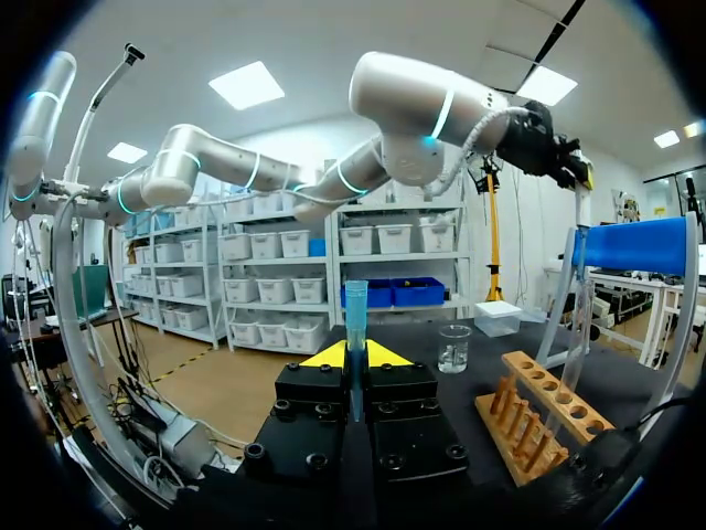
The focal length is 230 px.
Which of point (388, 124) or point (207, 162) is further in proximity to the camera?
point (207, 162)

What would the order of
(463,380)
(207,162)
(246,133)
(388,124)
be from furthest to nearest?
(246,133), (207,162), (463,380), (388,124)

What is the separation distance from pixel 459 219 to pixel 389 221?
0.689 m

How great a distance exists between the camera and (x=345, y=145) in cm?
238.2

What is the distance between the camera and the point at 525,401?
162 mm

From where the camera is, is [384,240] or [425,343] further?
[384,240]

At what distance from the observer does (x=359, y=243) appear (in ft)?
6.350

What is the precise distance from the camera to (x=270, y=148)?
8.154 feet

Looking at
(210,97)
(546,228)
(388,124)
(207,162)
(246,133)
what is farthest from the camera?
(246,133)

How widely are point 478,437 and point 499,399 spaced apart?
58 millimetres

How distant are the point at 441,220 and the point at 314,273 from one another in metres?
1.397

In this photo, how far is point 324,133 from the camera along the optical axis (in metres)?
2.401

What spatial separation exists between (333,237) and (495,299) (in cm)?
150.2

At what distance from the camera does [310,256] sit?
201.1cm

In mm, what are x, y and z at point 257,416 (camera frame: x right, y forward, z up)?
(-630, 1116, -999)

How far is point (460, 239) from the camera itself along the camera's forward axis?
210.2 centimetres

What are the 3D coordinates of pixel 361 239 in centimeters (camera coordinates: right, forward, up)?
(3.0, 192.8, 15.8)

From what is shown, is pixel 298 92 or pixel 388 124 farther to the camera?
pixel 298 92

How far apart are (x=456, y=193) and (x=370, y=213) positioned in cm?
80.4

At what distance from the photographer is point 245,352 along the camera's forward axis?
80.95 inches

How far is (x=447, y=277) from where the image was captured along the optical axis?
7.572ft

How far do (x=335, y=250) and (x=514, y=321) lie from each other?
5.102ft

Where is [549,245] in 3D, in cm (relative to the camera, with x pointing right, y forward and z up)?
(236.4, 213.8, 15.2)
